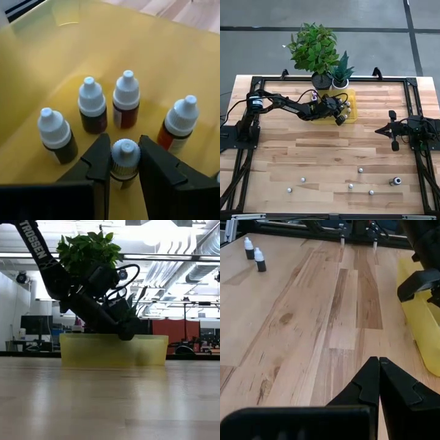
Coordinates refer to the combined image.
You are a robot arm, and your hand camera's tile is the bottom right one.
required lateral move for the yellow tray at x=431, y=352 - right
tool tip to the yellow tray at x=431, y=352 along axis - 119mm
